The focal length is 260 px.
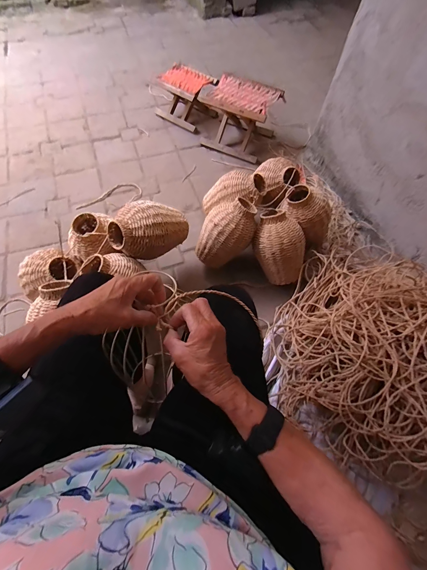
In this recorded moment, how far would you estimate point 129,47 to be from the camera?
1.87 meters

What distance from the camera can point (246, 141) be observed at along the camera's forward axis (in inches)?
53.52

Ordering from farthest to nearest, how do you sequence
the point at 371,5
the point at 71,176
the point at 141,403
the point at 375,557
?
the point at 71,176, the point at 371,5, the point at 141,403, the point at 375,557

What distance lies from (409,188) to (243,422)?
40.79 inches

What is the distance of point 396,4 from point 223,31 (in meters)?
1.78

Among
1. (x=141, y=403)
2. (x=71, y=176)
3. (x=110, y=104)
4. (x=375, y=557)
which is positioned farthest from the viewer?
(x=110, y=104)

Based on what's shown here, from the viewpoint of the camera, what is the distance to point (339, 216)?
1.21 metres

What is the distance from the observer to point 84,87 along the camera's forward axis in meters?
1.66

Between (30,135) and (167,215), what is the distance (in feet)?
3.77

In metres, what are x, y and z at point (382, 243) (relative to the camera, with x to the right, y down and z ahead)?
(0.733, -0.181, 1.140)

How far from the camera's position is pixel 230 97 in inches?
48.31

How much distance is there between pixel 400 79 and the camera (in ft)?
2.80

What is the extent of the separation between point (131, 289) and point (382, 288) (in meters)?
0.80

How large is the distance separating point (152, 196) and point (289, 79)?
4.673 feet

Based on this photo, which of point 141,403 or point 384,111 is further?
point 384,111

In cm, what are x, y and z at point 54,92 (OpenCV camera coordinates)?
(-96.3, -116.4, 159.2)

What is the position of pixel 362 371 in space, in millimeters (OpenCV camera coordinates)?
(396, 231, 699)

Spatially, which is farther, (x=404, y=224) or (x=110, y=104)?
(x=110, y=104)

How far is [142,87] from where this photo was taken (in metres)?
1.68

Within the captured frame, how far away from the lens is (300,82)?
182.9 centimetres

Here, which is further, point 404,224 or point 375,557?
point 404,224

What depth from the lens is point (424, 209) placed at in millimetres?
910

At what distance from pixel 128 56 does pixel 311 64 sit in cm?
133.4
